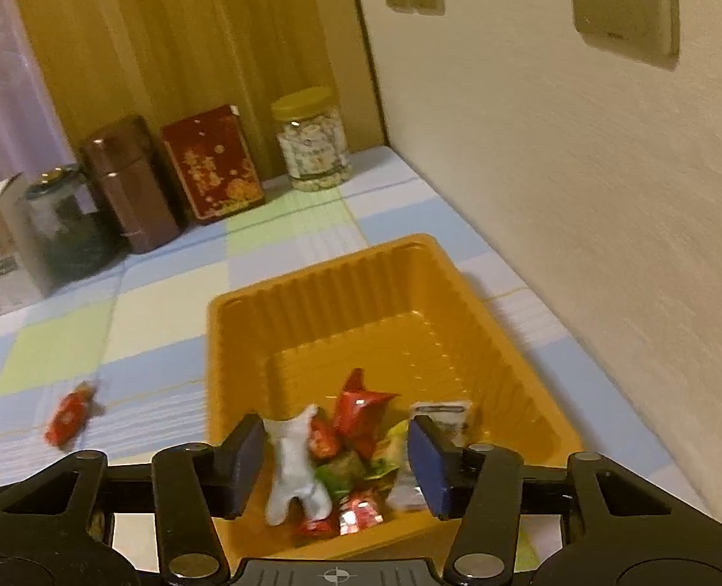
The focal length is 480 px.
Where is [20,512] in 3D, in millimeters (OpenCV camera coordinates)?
(-56, 36, 60)

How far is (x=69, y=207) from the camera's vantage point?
2.053 feet

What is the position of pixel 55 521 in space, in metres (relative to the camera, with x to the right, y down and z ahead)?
(-0.046, 0.034, 0.057)

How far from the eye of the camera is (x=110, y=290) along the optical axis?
63.4 cm

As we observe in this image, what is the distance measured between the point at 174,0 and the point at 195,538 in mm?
755

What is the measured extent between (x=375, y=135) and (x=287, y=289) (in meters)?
0.47

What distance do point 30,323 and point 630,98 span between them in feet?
2.52

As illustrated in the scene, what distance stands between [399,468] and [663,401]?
192 mm

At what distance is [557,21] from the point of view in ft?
0.89

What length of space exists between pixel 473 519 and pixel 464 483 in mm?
22

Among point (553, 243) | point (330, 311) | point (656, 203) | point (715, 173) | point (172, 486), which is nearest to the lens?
point (172, 486)

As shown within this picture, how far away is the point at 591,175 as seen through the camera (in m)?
0.31

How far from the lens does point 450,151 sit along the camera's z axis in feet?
1.83

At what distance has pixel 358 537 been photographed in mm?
230

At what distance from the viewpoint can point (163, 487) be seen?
74mm

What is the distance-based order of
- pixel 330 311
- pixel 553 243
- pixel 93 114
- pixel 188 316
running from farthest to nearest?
1. pixel 93 114
2. pixel 188 316
3. pixel 330 311
4. pixel 553 243

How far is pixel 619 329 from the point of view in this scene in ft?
1.07

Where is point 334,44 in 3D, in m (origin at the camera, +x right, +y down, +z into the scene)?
(-0.037, -0.395, 0.699)

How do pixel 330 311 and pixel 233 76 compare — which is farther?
pixel 233 76

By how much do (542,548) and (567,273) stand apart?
0.22m

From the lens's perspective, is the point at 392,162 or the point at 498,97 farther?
the point at 392,162

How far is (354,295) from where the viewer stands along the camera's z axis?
0.45 metres

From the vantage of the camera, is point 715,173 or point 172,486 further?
point 715,173
